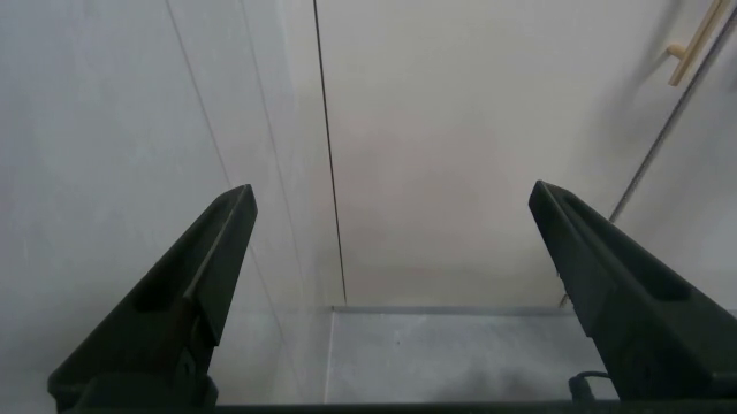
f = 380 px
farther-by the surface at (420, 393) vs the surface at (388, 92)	0.254m
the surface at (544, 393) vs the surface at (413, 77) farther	The surface at (544, 393)
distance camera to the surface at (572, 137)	0.487m
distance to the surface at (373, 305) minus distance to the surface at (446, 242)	0.148m
